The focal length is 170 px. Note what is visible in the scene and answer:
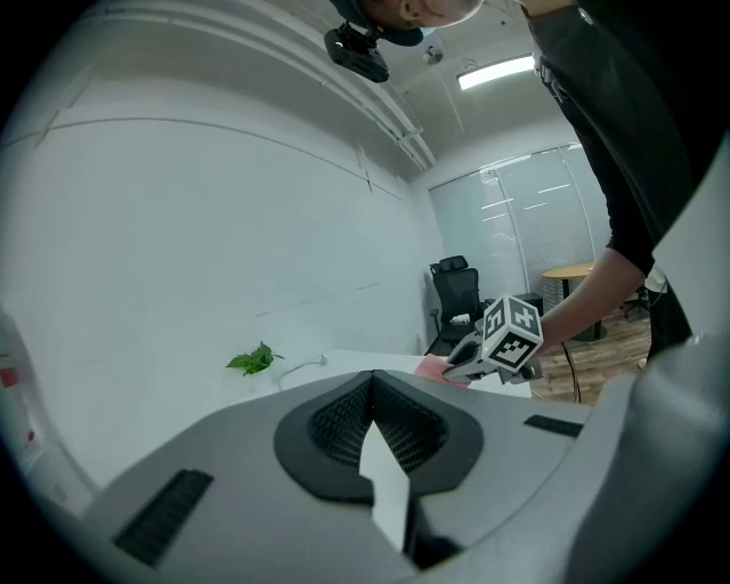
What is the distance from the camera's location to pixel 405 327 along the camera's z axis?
5.841ft

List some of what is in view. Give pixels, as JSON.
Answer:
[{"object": "ceiling light", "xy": [497, 73]}]

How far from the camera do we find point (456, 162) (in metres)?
2.256

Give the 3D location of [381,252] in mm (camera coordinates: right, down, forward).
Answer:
(125, -372, 1647)

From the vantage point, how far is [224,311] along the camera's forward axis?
595 mm

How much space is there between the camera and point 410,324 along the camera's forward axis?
1.876m

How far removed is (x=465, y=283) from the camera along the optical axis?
201.2 cm

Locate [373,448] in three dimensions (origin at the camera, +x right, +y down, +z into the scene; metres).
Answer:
(0.010, 0.339, 0.292)

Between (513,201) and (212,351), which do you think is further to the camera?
(513,201)

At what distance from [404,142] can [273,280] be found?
226.6 centimetres

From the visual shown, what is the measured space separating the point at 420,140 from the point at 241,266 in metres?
2.496

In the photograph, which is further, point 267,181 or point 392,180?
point 392,180

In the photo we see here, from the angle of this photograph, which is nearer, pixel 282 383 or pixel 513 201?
pixel 282 383

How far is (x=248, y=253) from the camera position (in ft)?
2.328

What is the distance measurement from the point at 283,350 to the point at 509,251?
3.038 m

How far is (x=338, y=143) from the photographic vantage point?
139.1 centimetres

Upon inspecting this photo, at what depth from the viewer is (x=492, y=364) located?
0.218 metres

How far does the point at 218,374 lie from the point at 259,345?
21.9cm
